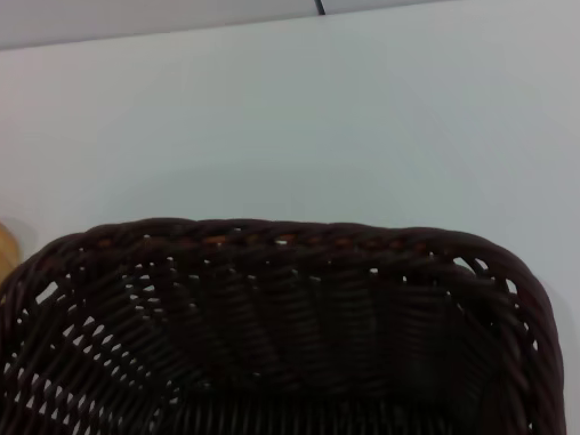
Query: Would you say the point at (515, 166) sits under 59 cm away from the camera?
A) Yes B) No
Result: A) Yes
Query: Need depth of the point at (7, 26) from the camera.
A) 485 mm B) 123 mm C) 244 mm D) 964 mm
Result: A) 485 mm
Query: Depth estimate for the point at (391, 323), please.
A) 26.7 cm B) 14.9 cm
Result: A) 26.7 cm
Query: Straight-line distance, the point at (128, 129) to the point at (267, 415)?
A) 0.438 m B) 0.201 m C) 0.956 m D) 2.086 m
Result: B) 0.201 m
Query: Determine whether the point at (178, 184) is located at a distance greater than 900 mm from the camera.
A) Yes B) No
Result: B) No
